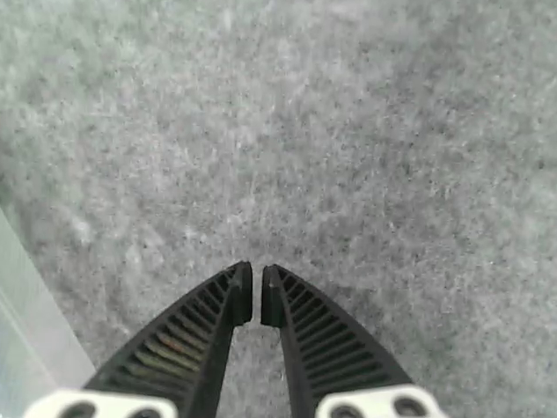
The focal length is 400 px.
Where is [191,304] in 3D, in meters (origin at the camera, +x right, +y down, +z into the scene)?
(-0.023, 0.026, 0.107)

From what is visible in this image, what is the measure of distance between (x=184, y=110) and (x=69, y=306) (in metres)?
0.080

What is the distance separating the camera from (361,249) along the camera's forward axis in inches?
5.65

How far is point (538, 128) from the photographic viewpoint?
0.501 ft

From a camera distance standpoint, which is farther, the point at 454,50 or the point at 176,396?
the point at 454,50

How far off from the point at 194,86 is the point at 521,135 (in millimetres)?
126

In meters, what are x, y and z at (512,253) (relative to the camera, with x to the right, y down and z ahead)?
(0.086, 0.016, 0.145)

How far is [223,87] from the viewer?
5.93 inches

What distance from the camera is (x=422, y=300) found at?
14.1cm

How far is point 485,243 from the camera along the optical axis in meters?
0.145

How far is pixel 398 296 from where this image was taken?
14.1 cm

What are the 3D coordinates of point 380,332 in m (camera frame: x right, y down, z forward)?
(0.036, 0.043, 0.139)

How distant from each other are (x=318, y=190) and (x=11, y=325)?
116mm

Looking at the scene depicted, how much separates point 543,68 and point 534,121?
0.076 feet

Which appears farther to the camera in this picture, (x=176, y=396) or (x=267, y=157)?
(x=267, y=157)

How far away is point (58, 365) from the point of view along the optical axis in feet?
0.445

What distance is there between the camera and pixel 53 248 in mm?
141

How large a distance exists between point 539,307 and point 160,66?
6.52 inches

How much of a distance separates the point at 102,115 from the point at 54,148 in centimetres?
2.1

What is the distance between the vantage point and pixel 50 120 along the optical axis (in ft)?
0.483

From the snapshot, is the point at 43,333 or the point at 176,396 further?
the point at 43,333
